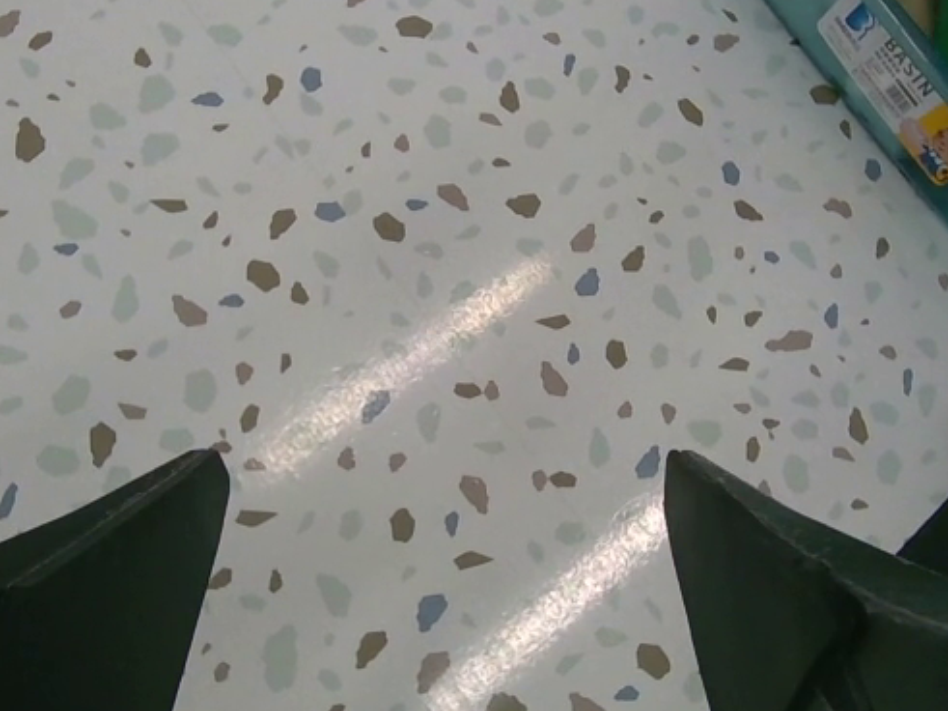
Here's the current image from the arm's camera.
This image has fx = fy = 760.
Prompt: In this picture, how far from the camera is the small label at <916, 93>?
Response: Roughly 415 mm.

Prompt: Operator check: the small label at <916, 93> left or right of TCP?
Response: Pretty sure it's right.

